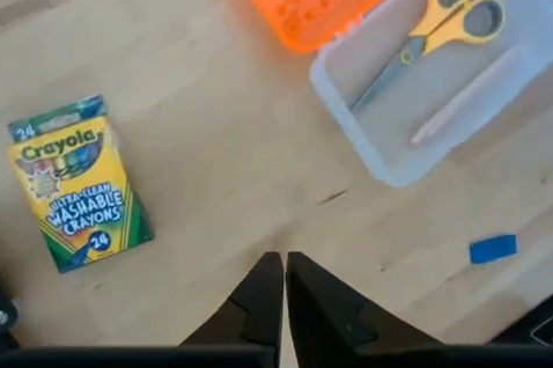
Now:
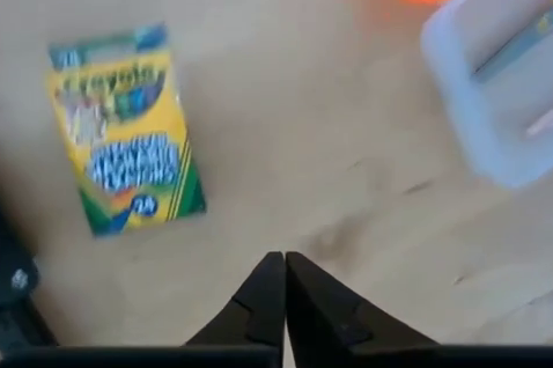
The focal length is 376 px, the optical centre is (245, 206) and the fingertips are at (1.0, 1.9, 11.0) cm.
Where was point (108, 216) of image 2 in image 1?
[70, 254]
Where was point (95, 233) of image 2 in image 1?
[60, 269]
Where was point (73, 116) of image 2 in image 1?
[32, 177]
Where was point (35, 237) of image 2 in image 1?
[11, 280]
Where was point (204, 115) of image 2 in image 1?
[142, 162]
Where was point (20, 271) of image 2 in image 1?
[0, 312]
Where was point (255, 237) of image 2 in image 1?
[200, 255]
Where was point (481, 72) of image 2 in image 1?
[362, 102]
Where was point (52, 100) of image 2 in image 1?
[13, 166]
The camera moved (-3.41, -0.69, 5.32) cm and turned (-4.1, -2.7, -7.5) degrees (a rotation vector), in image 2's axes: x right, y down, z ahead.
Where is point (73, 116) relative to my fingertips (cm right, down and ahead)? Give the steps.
Match in image 1: (32, 177)
Lens distortion: small, but the shift is too small to rely on once the turn is undone
Depth by eye ≈ 20.3 cm
Right of the camera = (x - centre x) · depth / focal length = (73 - 245) · 20.3 / 376 = -9.3 cm
Down from the camera = (y - centre y) · depth / focal length = (116 - 206) · 20.3 / 376 = -4.9 cm
From the fingertips = (right, down, depth) - fingertips = (-9.3, -4.9, 20.3) - (1.0, 1.9, 11.0) = (-10.3, -6.8, 9.3) cm
Would closing now pinch that exact spot? no
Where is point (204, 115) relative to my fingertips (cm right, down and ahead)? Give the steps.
Match in image 1: (142, 162)
Lens distortion: small
With the camera's turn undone = (142, 162) rotated by (4.1, 2.7, 7.5) degrees = (168, 123)
Disparity in x = 168 - 204 = -36 px
Pixels from centre = 168 - 245 = -77 px
Depth = (focal length · move right - pixels from centre · move ahead) / disparity = (376 · (-3.41) - (-77) · 5.32) / (-36) = (-1282.16 - (-409.64)) / (-36) = -872.52 / (-36) = 24.2 cm
Right of the camera = (x - centre x) · depth / focal length = (204 - 245) · 24.2 / 376 = -2.6 cm
Down from the camera = (y - centre y) · depth / focal length = (115 - 206) · 24.2 / 376 = -5.9 cm
From the fingertips = (right, down, depth) - fingertips = (-2.6, -5.9, 24.2) - (1.0, 1.9, 11.0) = (-3.6, -7.8, 13.2) cm
Would closing now pinch that exact spot? no
